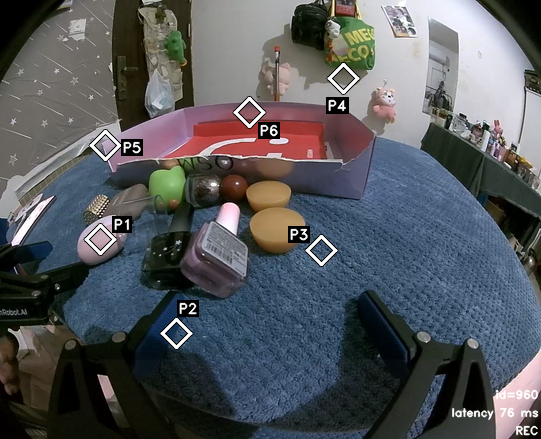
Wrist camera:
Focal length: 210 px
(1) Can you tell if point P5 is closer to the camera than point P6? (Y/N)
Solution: Y
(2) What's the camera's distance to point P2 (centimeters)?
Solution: Maybe 9.6 cm.
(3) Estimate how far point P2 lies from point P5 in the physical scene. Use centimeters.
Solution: Close to 26.0 cm.
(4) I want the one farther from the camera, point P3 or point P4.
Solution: Point P4 sits farther back.
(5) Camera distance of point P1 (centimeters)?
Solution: Depth: 12.1 cm.
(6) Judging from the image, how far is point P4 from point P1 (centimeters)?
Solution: Just about 154.4 cm.
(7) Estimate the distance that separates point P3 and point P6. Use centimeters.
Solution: I get 32.2 cm.
